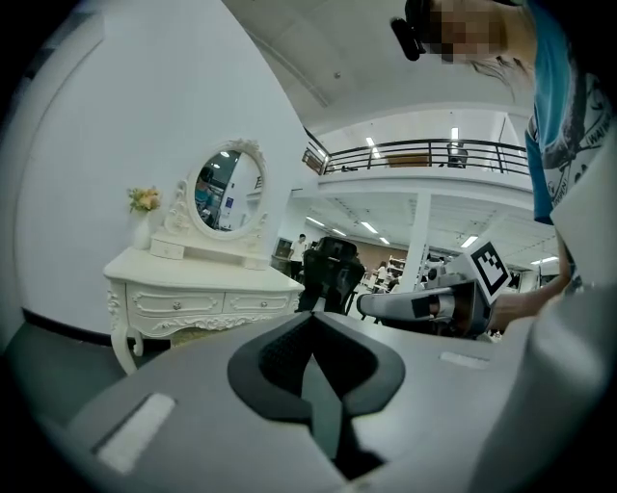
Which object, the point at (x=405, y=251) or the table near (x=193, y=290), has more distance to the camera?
the point at (x=405, y=251)
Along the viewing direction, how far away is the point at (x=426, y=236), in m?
1.861 meters
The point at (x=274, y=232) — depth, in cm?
114.6 centimeters
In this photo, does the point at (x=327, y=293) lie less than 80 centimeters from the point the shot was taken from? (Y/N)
N
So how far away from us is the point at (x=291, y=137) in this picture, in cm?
107.5 centimeters
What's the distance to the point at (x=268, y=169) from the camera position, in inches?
38.9 inches
